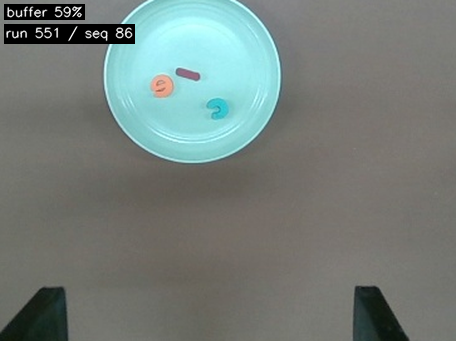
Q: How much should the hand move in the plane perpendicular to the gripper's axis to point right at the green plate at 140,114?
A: left: 0.109 meters / up: 0.026 meters
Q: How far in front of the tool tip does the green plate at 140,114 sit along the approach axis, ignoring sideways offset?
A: around 0.400 meters
